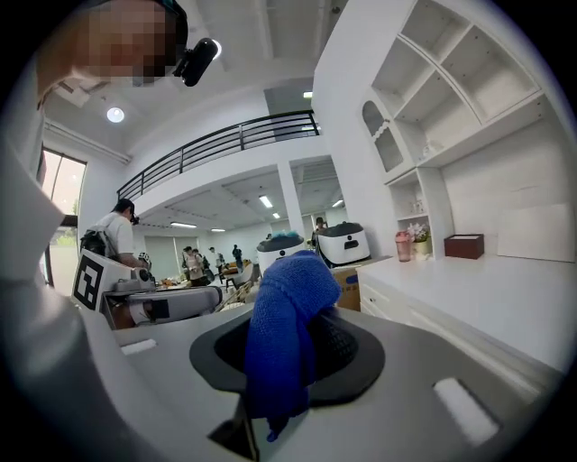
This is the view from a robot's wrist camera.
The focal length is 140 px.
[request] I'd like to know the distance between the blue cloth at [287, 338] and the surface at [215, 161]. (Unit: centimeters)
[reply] 286.3 cm.
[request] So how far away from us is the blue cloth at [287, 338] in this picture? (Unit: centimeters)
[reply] 6.5 cm.
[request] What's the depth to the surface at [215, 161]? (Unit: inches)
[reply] 85.3 in.
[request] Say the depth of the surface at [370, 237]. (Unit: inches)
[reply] 62.0 in.
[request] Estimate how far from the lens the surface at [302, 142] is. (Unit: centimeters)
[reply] 216.4 cm.
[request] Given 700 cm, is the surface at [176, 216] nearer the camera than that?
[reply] Yes.
